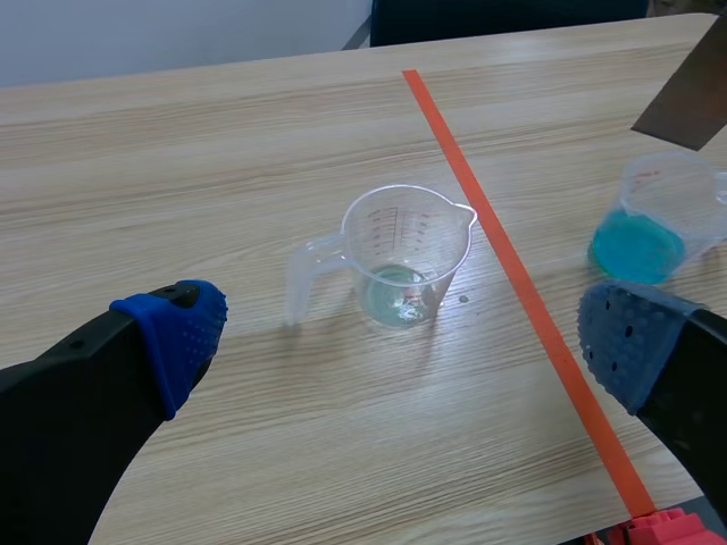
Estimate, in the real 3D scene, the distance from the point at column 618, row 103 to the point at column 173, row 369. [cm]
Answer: About 63.7 cm apart.
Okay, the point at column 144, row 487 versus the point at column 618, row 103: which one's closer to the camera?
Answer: It looks like the point at column 144, row 487 is nearer.
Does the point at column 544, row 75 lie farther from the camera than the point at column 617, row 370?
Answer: Yes.
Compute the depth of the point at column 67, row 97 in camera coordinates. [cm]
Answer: Around 52.5 cm.
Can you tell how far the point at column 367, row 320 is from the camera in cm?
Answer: Depth: 37.7 cm.
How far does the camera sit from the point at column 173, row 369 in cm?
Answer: Around 9.5 cm.
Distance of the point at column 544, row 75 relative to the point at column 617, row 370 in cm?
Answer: Roughly 60.2 cm in a straight line.
